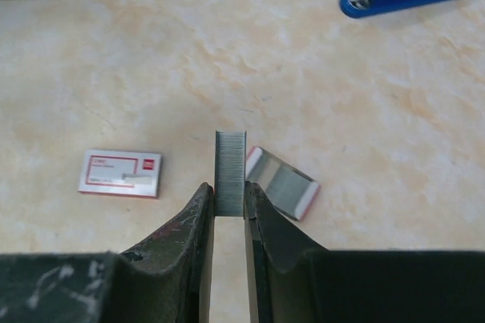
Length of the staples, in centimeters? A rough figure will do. 3 cm
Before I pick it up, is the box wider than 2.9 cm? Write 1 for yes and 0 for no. 1
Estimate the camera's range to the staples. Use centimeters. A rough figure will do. 14 cm
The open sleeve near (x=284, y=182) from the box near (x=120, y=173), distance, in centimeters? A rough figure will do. 15 cm
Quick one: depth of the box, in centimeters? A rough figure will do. 31 cm
